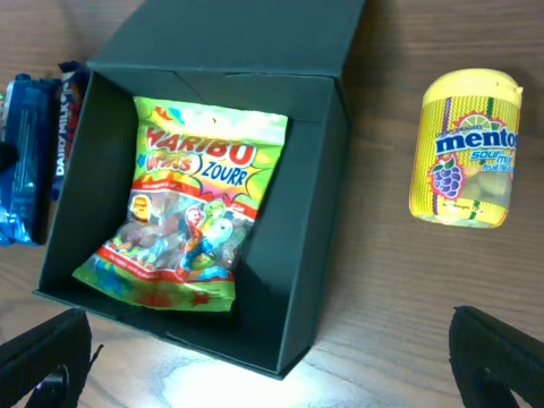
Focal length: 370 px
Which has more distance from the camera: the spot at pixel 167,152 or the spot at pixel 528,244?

the spot at pixel 167,152

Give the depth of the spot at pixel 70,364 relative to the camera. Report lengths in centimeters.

8.5 centimeters

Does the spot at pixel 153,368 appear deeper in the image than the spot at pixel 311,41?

yes

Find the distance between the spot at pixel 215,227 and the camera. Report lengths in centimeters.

30.2 centimeters

